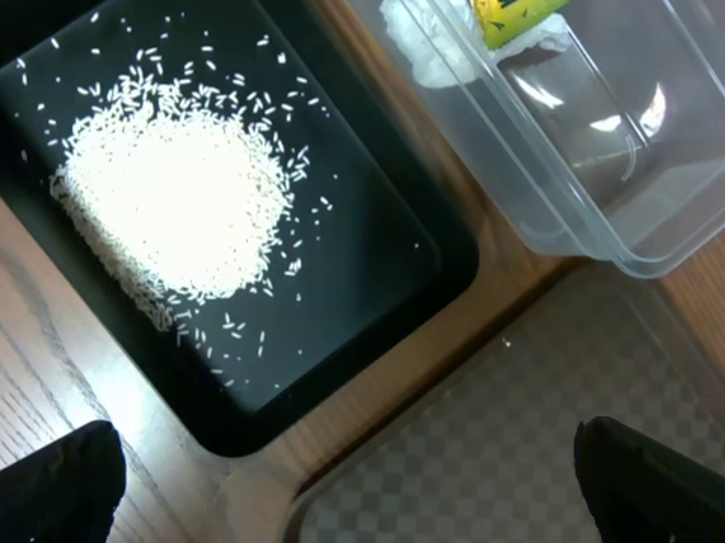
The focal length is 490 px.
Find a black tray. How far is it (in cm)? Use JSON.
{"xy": [391, 258], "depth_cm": 30.8}
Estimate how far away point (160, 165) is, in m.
0.288
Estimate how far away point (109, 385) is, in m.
0.287
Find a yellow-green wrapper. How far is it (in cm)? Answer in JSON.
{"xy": [499, 23], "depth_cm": 27.4}
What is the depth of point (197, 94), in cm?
29.1
